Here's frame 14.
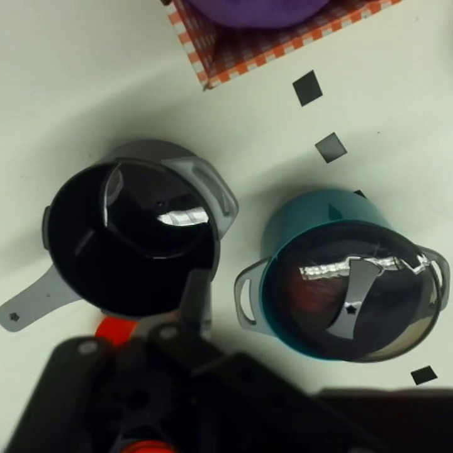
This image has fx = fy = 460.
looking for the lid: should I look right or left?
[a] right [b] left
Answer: a
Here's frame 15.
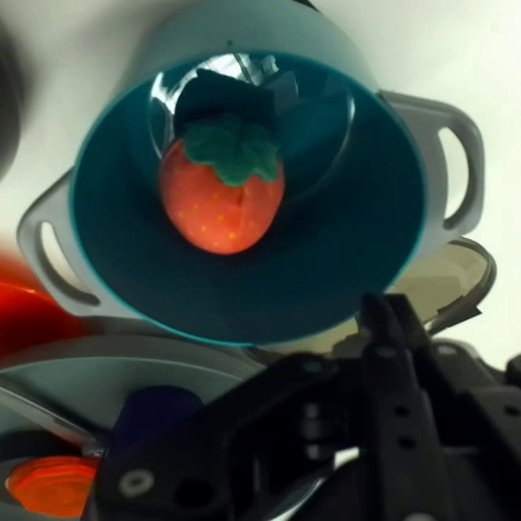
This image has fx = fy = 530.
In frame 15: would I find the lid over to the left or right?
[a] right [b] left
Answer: b
